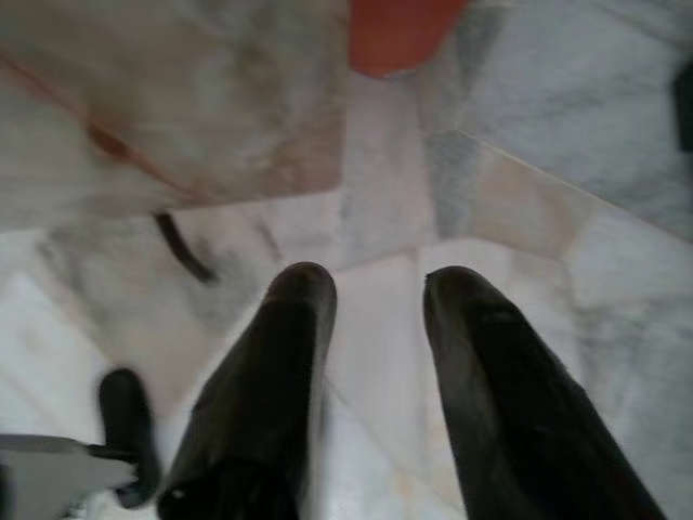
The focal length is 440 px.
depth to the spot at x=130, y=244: 65.3 centimetres
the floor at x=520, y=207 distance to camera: 66.2 centimetres
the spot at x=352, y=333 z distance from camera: 64.7 centimetres
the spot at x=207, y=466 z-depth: 9.5 centimetres
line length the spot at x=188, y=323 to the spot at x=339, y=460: 30.1 centimetres
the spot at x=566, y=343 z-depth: 64.9 centimetres
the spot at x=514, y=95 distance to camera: 67.6 centimetres
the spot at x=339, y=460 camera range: 63.2 centimetres
